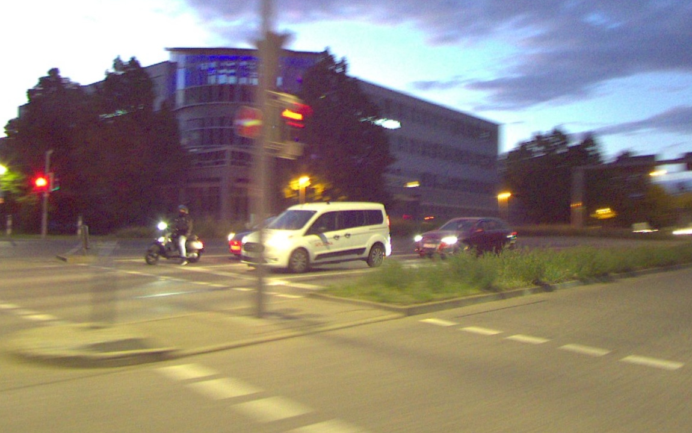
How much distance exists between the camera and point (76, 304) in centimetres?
938

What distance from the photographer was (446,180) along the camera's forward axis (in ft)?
251

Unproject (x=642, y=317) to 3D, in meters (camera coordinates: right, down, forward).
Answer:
(4.56, 1.49, 9.61)

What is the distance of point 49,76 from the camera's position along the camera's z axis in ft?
136

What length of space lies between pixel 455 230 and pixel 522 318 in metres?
12.0

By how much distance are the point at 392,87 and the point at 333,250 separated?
52988 millimetres

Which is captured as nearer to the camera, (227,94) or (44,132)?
(44,132)

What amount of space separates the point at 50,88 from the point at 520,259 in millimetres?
37255

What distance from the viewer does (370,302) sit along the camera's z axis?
9.65 m

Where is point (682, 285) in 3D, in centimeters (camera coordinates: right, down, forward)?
(774, 153, 1446)

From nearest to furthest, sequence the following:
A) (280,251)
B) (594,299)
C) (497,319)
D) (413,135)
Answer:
(497,319), (594,299), (280,251), (413,135)

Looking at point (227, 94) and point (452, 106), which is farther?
point (452, 106)

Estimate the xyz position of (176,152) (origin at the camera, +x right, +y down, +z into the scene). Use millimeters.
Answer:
(-11610, -4190, 39564)

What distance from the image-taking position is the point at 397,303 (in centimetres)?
927

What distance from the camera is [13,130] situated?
3934cm

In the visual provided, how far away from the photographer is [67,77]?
4167 centimetres

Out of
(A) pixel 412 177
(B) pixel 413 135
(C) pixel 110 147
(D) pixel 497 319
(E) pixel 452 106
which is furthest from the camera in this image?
(E) pixel 452 106

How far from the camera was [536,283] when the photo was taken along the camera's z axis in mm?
12666

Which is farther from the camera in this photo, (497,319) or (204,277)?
(204,277)

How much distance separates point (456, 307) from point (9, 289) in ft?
27.1

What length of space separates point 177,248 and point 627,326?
12277 mm

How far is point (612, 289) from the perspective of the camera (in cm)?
1318

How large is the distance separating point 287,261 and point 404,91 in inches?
2210
